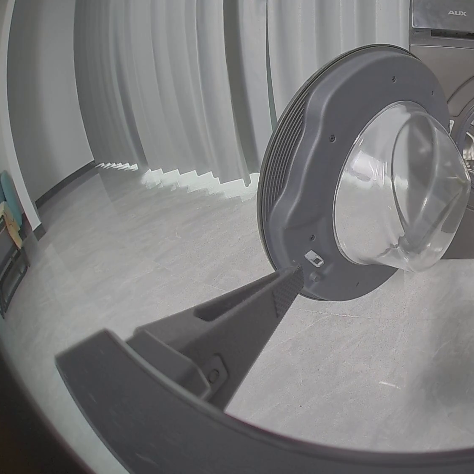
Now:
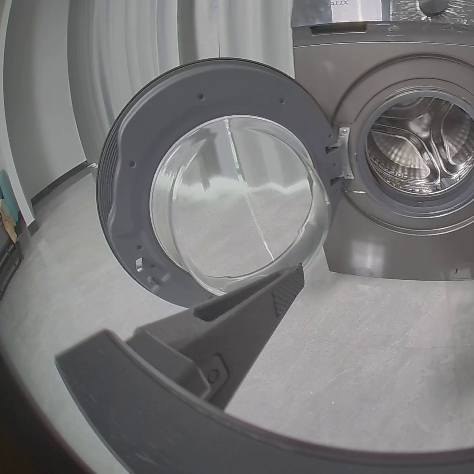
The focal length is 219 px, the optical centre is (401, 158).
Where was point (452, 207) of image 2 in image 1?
out of view
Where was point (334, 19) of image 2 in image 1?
[453, 26]
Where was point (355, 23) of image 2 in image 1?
[471, 32]
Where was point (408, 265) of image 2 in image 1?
out of view
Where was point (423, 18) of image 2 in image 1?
out of view
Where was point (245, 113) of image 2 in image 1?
[414, 100]
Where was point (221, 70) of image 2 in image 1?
[407, 58]
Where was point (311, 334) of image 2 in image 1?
[402, 317]
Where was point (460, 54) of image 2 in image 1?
out of view
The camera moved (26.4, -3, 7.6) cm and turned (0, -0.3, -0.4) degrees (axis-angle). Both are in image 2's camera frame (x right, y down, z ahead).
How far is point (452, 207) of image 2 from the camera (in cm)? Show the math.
In image 1: out of view, so can't triangulate
Depth ≈ 55.9 cm
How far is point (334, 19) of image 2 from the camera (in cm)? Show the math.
In image 1: (453, 26)
Lens distortion: too large to triangulate
Depth ≈ 38.1 cm
